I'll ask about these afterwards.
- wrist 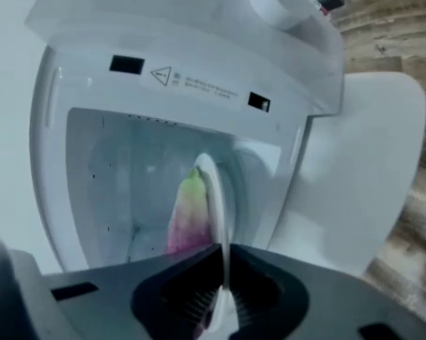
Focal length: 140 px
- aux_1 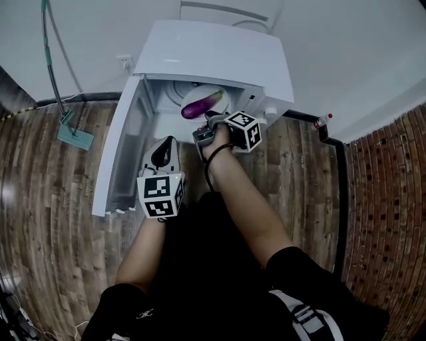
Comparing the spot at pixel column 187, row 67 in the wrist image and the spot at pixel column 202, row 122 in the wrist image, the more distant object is the spot at pixel column 202, row 122 in the wrist image.
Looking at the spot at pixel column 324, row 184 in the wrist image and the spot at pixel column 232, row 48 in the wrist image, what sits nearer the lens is the spot at pixel column 232, row 48 in the wrist image.
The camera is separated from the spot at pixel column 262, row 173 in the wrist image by 6.5 in.
